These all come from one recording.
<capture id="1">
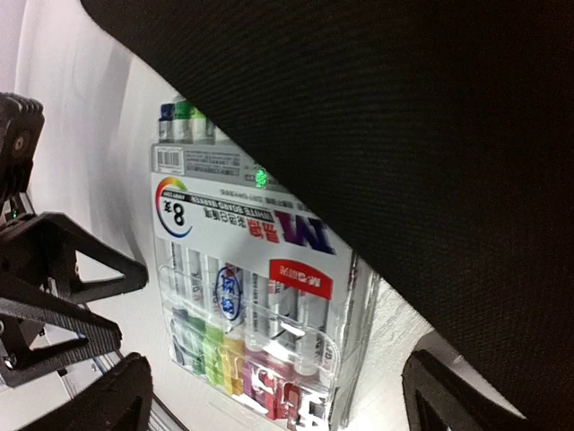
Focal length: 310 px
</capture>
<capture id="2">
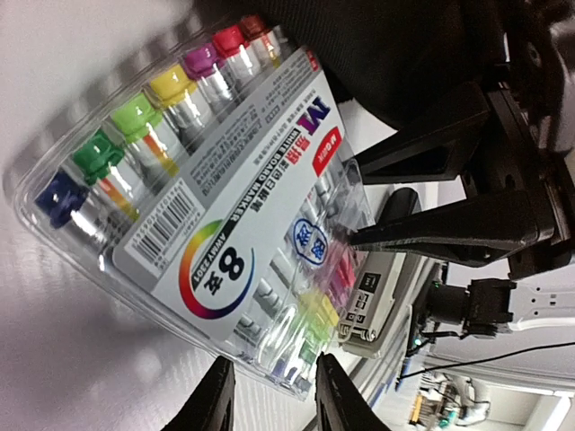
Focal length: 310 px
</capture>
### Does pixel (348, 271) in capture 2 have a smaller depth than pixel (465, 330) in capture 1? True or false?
False

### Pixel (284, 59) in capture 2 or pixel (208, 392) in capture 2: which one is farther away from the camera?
Pixel (284, 59) in capture 2

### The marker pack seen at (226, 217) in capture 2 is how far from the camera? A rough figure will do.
8 centimetres

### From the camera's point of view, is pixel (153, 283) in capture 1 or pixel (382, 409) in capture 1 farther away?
Pixel (153, 283) in capture 1

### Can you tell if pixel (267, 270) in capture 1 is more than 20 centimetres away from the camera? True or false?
False

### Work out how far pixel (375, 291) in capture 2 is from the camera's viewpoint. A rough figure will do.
20 centimetres

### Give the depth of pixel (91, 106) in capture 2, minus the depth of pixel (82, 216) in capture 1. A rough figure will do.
-16 centimetres

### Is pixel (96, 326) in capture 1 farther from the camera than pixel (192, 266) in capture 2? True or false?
True

